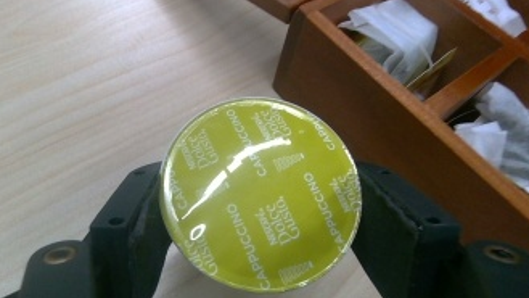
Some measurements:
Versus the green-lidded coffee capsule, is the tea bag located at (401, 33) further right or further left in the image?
Right.
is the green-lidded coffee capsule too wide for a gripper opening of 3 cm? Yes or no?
Yes.
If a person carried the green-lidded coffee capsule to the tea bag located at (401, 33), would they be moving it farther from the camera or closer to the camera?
Farther.
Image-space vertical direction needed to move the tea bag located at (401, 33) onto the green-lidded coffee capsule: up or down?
Down.
